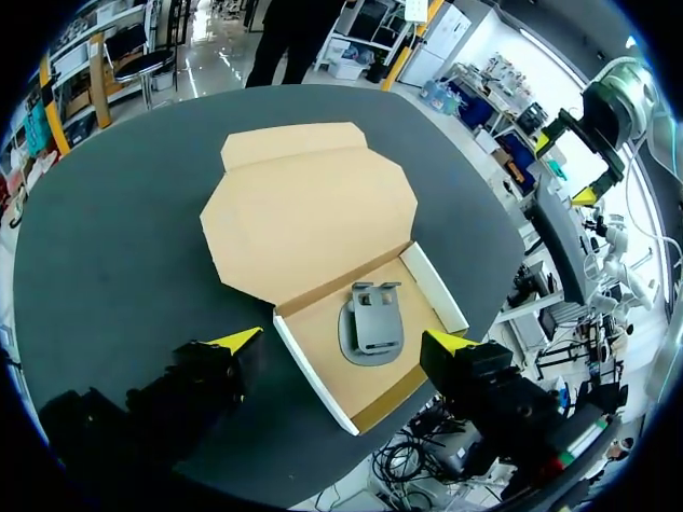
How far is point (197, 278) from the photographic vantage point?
0.693ft

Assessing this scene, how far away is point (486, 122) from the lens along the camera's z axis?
3023 mm

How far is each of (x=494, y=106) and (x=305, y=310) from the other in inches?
178.30

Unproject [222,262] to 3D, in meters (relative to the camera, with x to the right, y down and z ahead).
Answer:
(-0.100, 0.006, 0.174)

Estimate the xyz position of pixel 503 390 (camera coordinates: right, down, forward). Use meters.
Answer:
(0.051, 0.043, 0.049)

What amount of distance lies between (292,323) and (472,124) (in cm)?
452.5

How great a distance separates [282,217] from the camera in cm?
21.5

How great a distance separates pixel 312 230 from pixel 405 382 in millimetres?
201

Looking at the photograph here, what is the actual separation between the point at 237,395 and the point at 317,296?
0.565 ft

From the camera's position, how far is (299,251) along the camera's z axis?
8.49 inches

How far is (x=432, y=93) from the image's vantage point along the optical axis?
8.869ft

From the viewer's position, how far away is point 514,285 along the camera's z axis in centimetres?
149.5

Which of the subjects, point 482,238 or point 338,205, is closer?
point 338,205

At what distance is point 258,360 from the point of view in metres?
0.090

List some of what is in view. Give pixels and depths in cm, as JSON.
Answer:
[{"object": "stand", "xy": [369, 319], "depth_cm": 23.8}]

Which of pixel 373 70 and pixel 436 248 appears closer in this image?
pixel 436 248

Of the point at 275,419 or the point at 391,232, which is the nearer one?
the point at 275,419

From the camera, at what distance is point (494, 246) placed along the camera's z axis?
1.402ft
